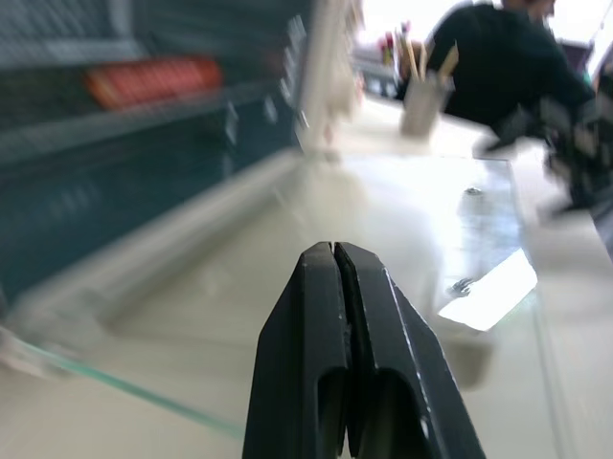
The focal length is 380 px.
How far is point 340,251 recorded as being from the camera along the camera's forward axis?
0.275 feet

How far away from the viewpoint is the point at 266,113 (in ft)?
1.056

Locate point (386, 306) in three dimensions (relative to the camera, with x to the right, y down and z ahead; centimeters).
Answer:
(1.4, 1.4, 6.7)

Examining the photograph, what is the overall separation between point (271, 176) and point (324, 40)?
0.411 feet

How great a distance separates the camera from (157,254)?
0.218 m

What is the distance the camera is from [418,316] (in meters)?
0.069

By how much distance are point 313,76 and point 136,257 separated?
0.233m

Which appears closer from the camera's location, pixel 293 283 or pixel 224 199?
pixel 293 283

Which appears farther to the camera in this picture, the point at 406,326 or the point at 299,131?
the point at 299,131

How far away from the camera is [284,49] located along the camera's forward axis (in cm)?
30.9

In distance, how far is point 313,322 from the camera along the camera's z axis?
0.207 feet

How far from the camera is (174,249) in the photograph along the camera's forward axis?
0.754ft

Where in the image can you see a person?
[499,57]

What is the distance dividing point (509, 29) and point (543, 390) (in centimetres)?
101.7

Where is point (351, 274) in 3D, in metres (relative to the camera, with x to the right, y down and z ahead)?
(0.009, 0.009, 0.075)

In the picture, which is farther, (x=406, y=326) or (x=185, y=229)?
(x=185, y=229)

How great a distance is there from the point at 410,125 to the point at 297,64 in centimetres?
34.4

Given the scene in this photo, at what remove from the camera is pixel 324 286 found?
7.1 centimetres
